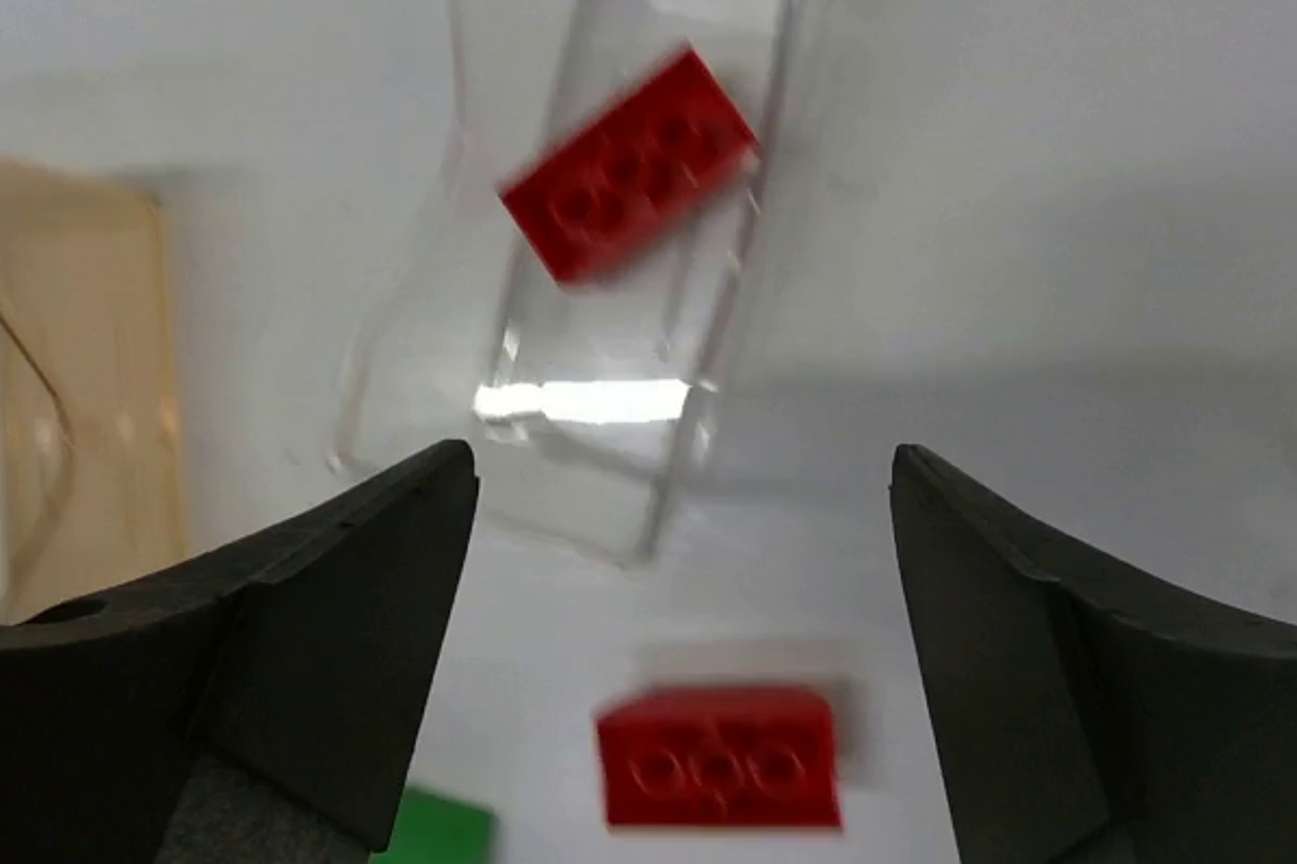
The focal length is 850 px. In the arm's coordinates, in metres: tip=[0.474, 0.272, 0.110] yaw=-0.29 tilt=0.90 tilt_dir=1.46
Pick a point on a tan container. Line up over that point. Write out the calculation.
Tan container: pixel (89, 384)
Going straight down, the gripper lands at: (763, 428)
Gap right in the picture ≈ -0.221 m
Gap up in the picture ≈ 0.011 m
Picture right, in the arm's axes = (cos(yaw), sin(yaw)) = (cos(-0.29), sin(-0.29)) = (0.958, -0.286)
Picture up, in the arm's axes = (-sin(yaw), cos(yaw)) = (0.286, 0.958)
Move = gap right × picture right + gap up × picture up = -0.221 × (0.958, -0.286) + 0.011 × (0.286, 0.958) = (-0.209, 0.074) m
Target = tip + move = (0.474, 0.272) + (-0.209, 0.074) = (0.265, 0.346) m
Length of the move = √((-0.209)² + 0.074²) = 0.222 m
Lined up before moving (within 0.02 m)? 0.222 ≥ 0.02, so no
